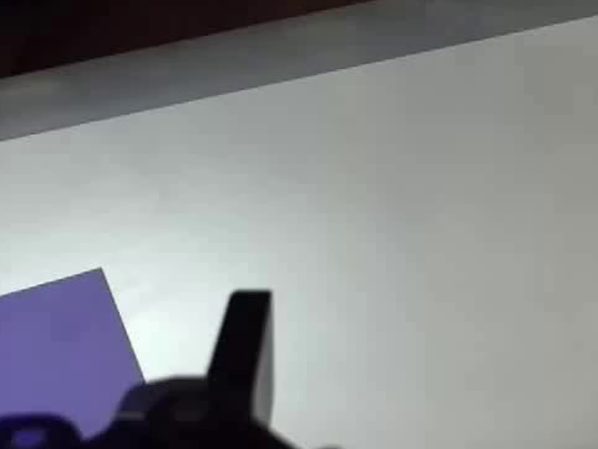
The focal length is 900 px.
Measured from the camera, the farther of the spot at (139, 33) and the spot at (286, 214) is the spot at (139, 33).
The distance between the lens and the spot at (36, 194) is 545 millimeters.
The Euclidean distance from the spot at (36, 194) to the spot at (139, 33) measures 757 millimeters.
Taking depth into account, the spot at (497, 117) and the spot at (450, 17) are 65 millimeters apart.
